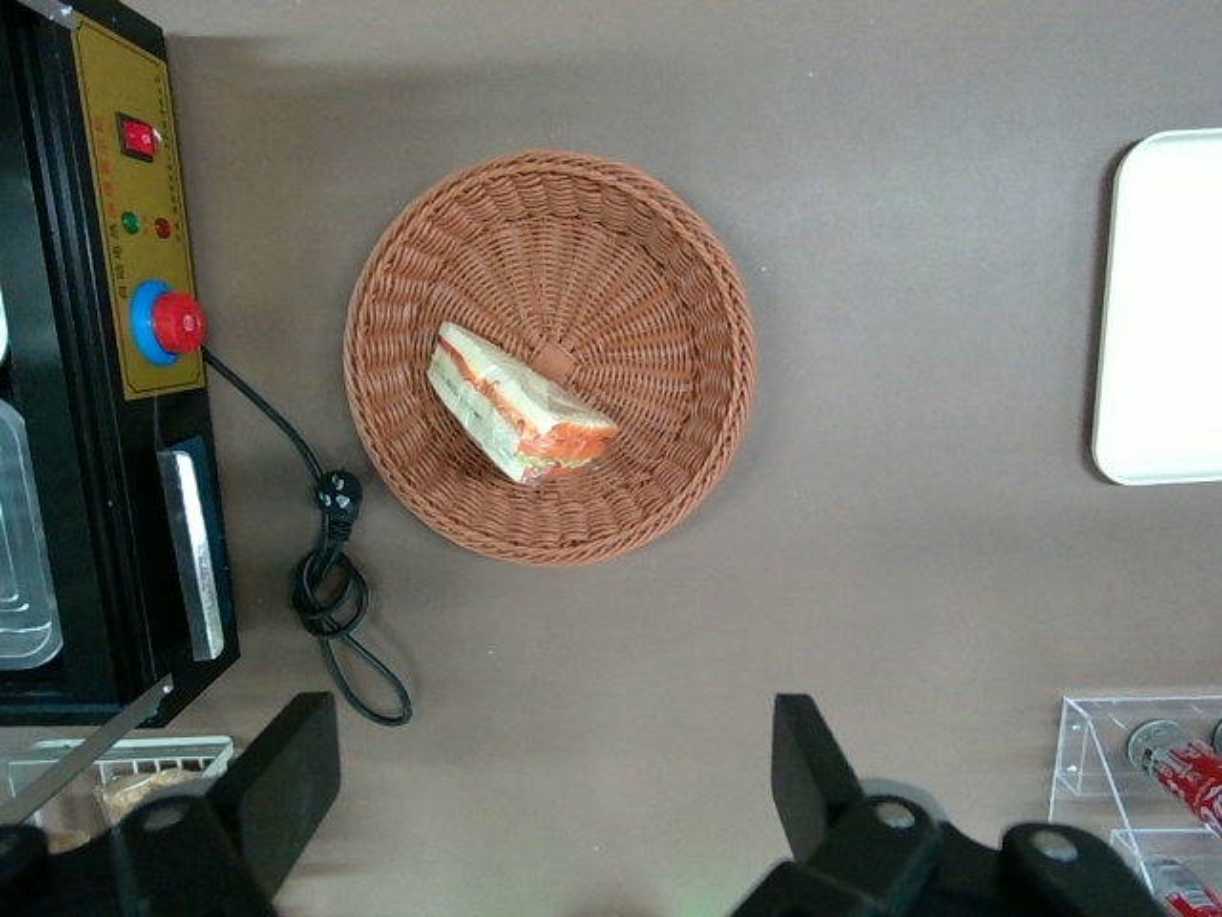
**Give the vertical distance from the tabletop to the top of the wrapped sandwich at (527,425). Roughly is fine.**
5 inches

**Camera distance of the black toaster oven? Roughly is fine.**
19 inches

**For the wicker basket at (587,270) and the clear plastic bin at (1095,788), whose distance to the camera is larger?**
The clear plastic bin

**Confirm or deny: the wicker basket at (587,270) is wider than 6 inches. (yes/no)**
Yes

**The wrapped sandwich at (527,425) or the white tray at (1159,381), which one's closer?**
The wrapped sandwich

